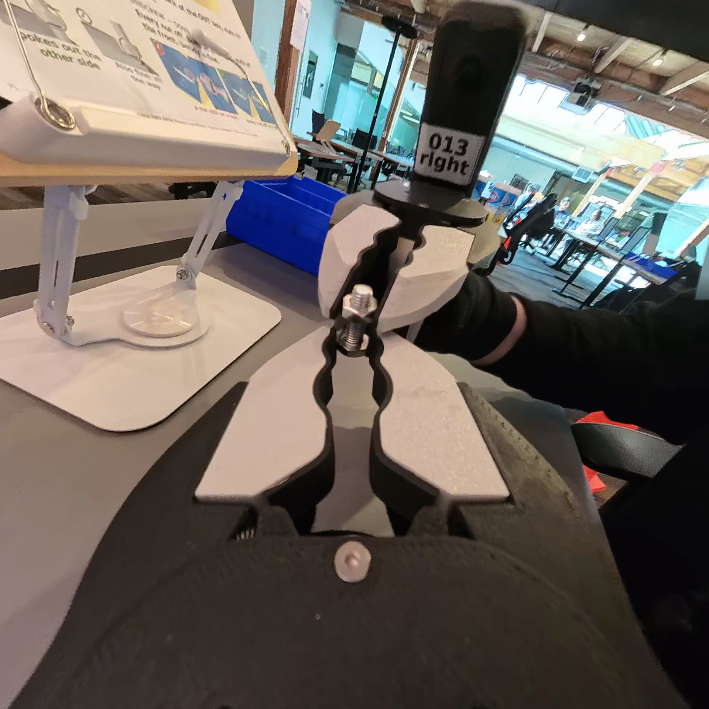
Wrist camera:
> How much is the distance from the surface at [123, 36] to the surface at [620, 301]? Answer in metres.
about 3.853 metres
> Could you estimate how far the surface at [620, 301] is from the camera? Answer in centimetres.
about 288.9 centimetres
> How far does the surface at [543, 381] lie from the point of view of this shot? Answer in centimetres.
about 33.1 centimetres
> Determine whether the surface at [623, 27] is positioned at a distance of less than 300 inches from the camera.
yes
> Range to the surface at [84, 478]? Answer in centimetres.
about 18.0 centimetres
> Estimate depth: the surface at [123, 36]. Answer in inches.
about 6.9 inches
